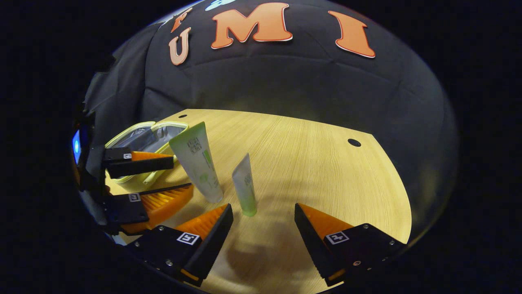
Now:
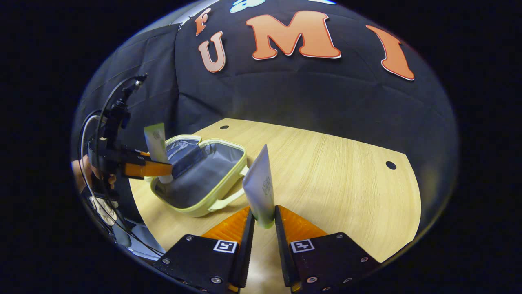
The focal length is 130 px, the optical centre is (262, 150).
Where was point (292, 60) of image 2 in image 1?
[246, 46]
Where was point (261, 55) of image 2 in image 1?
[218, 45]
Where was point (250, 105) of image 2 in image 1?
[207, 93]
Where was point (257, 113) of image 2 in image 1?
[213, 100]
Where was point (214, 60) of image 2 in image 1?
[179, 53]
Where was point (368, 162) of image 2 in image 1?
[325, 139]
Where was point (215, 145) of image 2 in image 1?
[166, 128]
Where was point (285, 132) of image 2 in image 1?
[238, 116]
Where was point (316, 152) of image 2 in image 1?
[267, 130]
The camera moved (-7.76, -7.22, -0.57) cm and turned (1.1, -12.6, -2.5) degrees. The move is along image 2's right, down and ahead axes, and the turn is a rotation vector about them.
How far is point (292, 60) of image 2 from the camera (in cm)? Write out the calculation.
Match in image 1: (246, 46)
Lens distortion: too large to triangulate
Estimated depth ≈ 37.3 cm
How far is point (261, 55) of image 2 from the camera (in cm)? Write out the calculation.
Match in image 1: (218, 45)
Lens distortion: too large to triangulate
Estimated depth ≈ 41.0 cm
